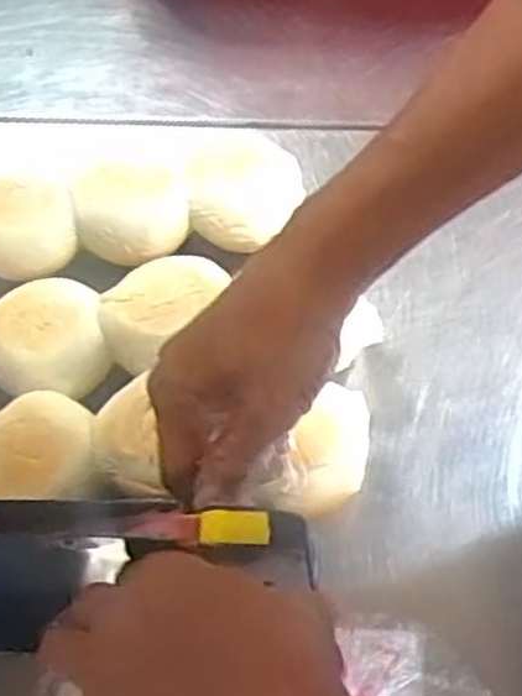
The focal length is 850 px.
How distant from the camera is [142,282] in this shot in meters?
0.507

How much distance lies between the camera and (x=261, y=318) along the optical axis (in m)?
0.341

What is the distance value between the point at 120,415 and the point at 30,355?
0.220 ft

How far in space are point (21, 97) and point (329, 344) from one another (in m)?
0.400

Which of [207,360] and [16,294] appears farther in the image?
[16,294]

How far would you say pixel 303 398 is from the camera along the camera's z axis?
0.351 metres

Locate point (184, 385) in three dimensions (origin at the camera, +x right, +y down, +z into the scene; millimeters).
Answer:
(-31, 16, 349)

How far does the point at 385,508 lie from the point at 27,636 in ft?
0.687

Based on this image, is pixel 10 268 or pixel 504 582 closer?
pixel 504 582

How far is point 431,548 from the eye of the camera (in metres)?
0.476

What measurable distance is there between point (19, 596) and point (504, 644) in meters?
0.261

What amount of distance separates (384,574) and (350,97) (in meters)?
0.354

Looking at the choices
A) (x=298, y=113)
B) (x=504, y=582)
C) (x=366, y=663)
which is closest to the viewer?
(x=366, y=663)

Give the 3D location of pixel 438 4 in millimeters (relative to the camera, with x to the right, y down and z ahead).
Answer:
(138, -265, 667)

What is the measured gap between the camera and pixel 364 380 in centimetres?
52.8

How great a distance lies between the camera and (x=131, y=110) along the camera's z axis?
0.635 m

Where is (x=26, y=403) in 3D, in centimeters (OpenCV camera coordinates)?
(-13.1, 3.2, 48.3)

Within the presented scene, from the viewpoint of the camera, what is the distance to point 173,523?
0.347 m

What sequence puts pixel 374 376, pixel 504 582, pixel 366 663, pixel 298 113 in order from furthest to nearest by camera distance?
pixel 298 113, pixel 374 376, pixel 504 582, pixel 366 663

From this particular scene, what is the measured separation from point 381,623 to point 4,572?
19.5 centimetres

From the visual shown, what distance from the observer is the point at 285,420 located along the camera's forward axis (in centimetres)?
35.1

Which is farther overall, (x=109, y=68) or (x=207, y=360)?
(x=109, y=68)

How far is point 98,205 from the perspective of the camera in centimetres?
52.7
